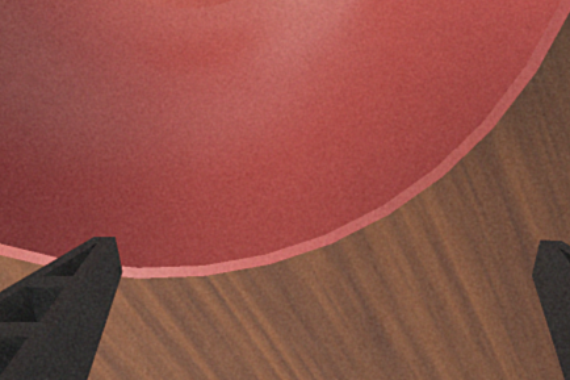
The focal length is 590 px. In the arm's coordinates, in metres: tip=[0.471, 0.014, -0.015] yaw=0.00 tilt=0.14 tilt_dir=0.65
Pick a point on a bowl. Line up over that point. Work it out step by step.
Bowl: pixel (166, 11)
Where the gripper would land: (297, 88)
Gap right in the picture ≈ -0.037 m
Gap up in the picture ≈ 0.019 m
Picture right, in the arm's axes = (cos(yaw), sin(yaw)) = (cos(0.00), sin(0.00)) = (1.000, 0.000)
Picture up, in the arm's axes = (-sin(yaw), cos(yaw)) = (0.000, 1.000)
Move = gap right × picture right + gap up × picture up = -0.037 × (1.000, 0.000) + 0.019 × (0.000, 1.000) = (-0.037, 0.019) m
New position = tip + move = (0.471, 0.014) + (-0.037, 0.019) = (0.434, 0.033) m
Length of the move = √((-0.037)² + 0.019²) = 0.042 m
Lined up already (within 0.02 m)? 0.042 ≥ 0.02, so no
